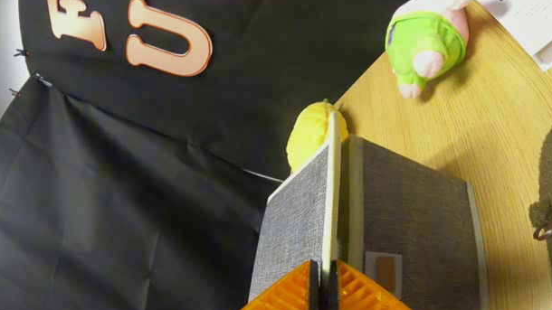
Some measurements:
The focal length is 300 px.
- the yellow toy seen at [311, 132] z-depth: 23.1 inches.
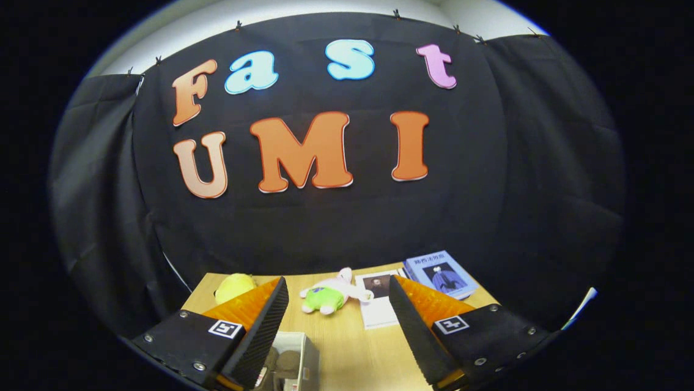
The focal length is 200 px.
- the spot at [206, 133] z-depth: 25.1 inches.
